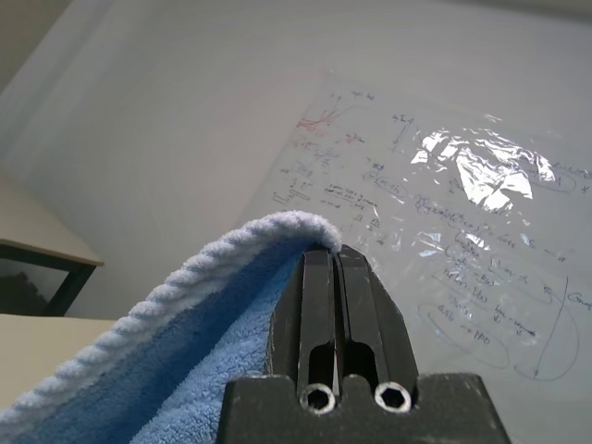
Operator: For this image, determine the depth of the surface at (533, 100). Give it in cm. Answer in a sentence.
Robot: The surface at (533, 100) is at a depth of 114.3 cm.
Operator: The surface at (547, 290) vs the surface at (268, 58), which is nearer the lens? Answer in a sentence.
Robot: Of the surface at (547, 290) and the surface at (268, 58), the one in front from the camera's view is the surface at (547, 290).
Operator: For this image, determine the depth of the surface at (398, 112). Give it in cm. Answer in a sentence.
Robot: The surface at (398, 112) is at a depth of 127.1 cm.
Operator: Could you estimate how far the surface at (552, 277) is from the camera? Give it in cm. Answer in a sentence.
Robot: Measured from the camera, the surface at (552, 277) is 100.3 cm away.
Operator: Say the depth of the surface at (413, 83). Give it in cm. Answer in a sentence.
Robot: The distance between the lens and the surface at (413, 83) is 128.0 cm.
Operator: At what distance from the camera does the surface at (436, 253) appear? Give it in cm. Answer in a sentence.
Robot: The distance between the camera and the surface at (436, 253) comes out to 111.9 cm.
